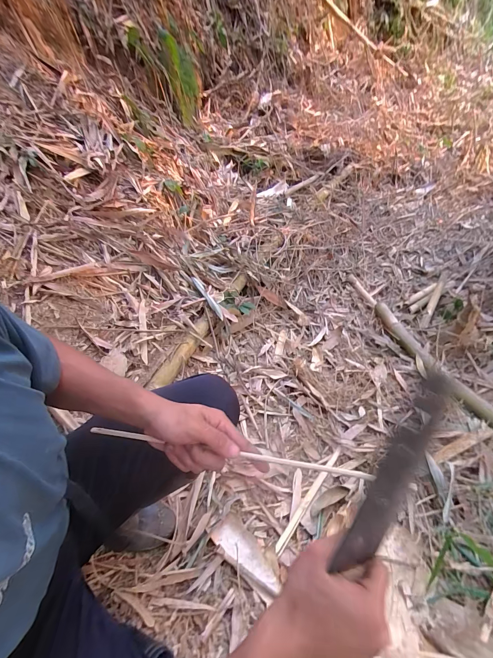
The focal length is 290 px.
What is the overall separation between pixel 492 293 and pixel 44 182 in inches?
79.92

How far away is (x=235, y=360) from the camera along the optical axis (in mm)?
1175

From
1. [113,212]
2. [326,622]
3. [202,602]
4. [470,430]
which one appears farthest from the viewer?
[113,212]

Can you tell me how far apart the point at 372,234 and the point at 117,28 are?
202.0cm

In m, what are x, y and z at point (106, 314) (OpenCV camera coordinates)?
(-0.461, -0.049, 0.964)

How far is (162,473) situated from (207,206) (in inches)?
59.37

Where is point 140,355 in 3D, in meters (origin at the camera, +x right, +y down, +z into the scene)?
(-0.332, 0.084, 0.917)

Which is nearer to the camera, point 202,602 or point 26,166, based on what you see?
point 202,602

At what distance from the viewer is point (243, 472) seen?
2.801 feet

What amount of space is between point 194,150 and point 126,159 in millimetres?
803

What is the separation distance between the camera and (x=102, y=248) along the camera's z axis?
42.53 inches

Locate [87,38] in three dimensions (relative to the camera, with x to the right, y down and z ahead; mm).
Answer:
(-881, -1611, 1627)

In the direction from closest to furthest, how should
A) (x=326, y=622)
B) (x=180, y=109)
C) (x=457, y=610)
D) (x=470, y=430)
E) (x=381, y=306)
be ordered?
(x=326, y=622) → (x=457, y=610) → (x=470, y=430) → (x=381, y=306) → (x=180, y=109)

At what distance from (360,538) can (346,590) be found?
0.042m

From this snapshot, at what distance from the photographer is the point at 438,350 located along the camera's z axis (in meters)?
1.308

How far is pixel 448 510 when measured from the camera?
805 millimetres

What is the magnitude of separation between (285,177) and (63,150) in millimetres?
1807

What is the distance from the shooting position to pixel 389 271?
1.886m

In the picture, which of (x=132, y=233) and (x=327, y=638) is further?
(x=132, y=233)

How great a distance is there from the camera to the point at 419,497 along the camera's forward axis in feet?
2.801

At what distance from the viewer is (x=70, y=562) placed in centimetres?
44.4

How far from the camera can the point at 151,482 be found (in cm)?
54.1
